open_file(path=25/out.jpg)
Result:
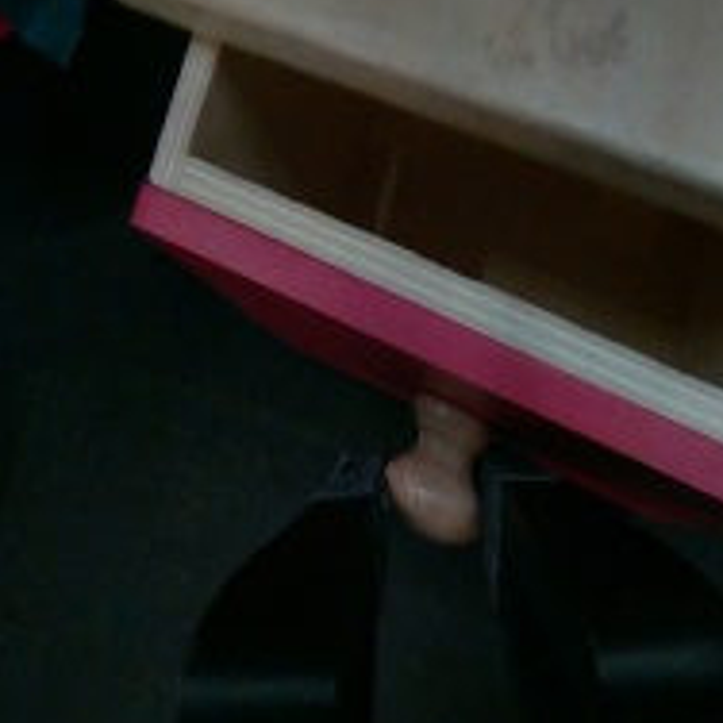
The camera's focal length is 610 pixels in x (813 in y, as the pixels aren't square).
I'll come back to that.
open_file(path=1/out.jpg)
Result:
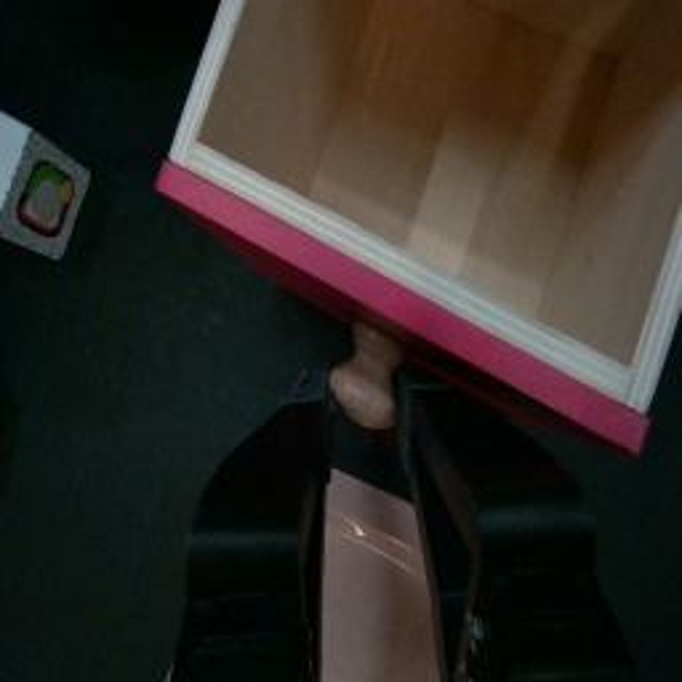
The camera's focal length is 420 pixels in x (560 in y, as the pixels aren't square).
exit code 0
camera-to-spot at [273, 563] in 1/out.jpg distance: 7 centimeters
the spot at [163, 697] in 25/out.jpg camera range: 18 centimeters
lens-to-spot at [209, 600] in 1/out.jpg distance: 7 centimeters
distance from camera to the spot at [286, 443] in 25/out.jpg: 18 centimeters
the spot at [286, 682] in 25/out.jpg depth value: 7 centimeters
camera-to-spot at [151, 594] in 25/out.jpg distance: 18 centimeters
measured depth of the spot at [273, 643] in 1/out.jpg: 7 centimeters
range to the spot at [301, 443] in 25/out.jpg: 18 centimeters
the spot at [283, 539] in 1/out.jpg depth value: 7 centimeters
